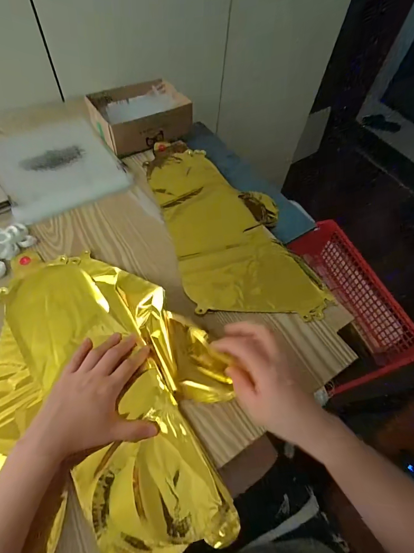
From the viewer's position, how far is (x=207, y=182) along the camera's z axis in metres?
0.567

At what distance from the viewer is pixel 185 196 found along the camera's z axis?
0.546 meters

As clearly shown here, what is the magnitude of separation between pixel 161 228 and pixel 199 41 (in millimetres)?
466

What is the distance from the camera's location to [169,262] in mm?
471

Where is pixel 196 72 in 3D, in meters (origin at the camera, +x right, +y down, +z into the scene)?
(-0.024, -0.477, 0.694)

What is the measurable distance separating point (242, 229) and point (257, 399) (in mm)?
311

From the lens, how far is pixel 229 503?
314 mm

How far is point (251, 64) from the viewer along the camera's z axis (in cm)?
65.0

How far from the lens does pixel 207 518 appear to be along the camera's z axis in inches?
12.02

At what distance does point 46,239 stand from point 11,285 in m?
0.092

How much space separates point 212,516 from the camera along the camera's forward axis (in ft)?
1.005

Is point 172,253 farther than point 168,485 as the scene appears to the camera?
Yes

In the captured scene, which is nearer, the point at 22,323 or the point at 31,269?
the point at 22,323

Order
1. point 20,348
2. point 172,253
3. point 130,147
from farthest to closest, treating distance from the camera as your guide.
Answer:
point 130,147 → point 172,253 → point 20,348

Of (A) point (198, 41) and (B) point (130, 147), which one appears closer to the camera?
(B) point (130, 147)

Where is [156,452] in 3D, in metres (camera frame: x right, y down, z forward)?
(-0.057, 0.198, 0.333)

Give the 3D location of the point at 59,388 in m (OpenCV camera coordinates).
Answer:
(-0.167, 0.127, 0.336)

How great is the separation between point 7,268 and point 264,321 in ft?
1.294

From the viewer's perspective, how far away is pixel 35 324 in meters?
0.405

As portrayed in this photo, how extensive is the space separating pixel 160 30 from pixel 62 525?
86.9 centimetres

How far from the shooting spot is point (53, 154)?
58.0cm

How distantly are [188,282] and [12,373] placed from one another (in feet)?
0.840

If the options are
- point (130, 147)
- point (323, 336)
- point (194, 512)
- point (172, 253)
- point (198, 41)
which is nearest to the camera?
point (194, 512)
